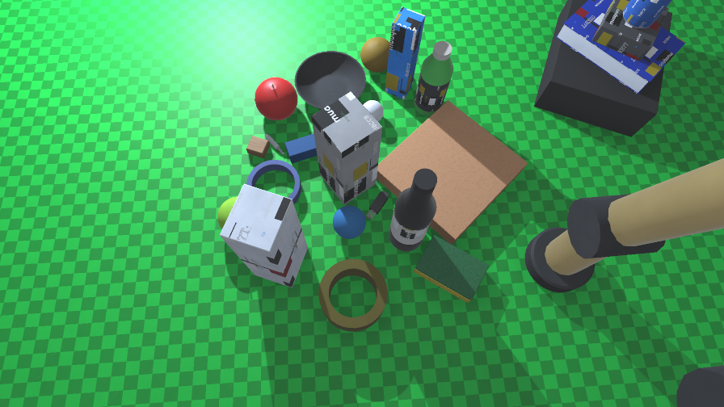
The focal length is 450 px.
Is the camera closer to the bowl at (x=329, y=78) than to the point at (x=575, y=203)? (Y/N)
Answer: N
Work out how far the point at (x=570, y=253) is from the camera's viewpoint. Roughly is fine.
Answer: 0.67 meters.
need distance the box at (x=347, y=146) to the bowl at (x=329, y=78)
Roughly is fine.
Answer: ~0.33 meters
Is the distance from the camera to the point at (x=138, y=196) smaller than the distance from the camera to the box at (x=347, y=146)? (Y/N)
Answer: N
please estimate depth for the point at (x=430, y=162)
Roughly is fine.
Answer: 0.81 meters, roughly.
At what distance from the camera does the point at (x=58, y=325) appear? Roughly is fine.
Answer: That's 0.72 meters.
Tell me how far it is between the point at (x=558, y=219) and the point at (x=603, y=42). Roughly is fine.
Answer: I get 0.32 meters.
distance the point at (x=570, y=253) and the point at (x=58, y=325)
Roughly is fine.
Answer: Close to 0.80 meters.
